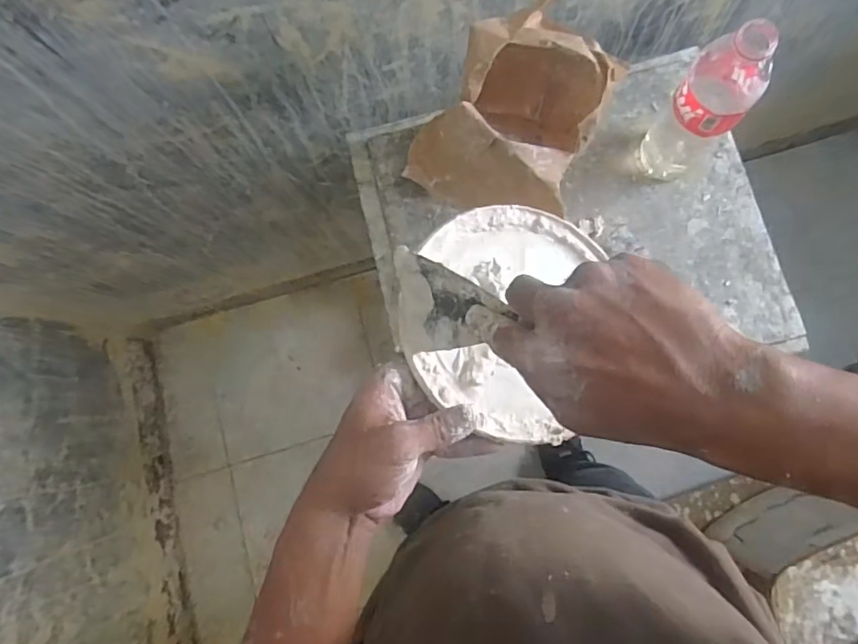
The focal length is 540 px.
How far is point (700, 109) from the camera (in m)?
0.496
